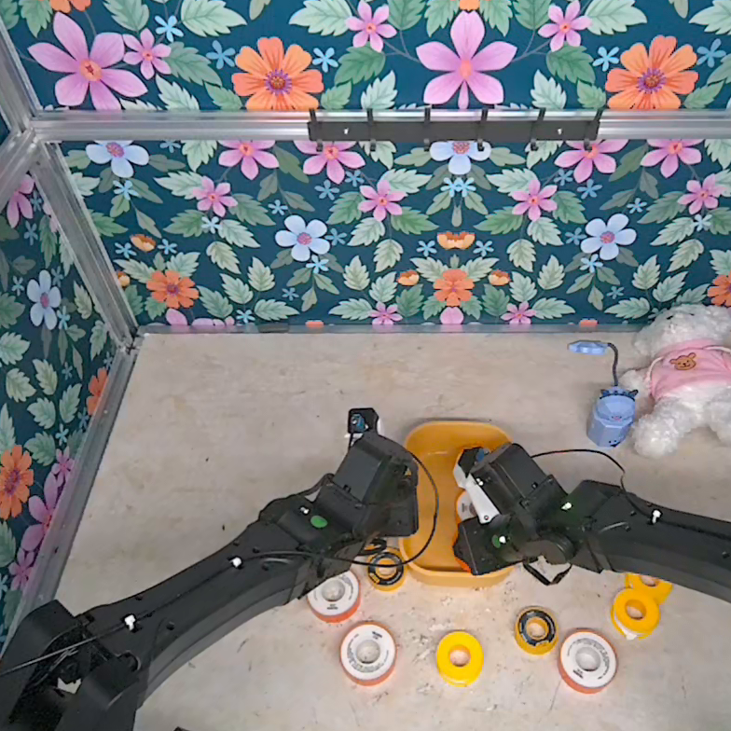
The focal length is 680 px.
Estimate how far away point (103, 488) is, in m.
1.03
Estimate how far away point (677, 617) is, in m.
0.89
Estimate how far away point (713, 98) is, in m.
0.94
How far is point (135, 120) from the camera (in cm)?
95.2
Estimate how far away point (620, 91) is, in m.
0.93
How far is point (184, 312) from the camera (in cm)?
124.0
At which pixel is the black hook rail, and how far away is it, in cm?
(367, 131), 93.7 cm
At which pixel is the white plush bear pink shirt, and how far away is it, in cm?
(690, 373), 105.1 cm
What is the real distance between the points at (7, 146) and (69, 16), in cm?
19.2
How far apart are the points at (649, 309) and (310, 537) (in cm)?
86.7
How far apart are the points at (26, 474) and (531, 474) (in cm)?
73.9
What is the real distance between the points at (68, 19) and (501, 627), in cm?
94.4
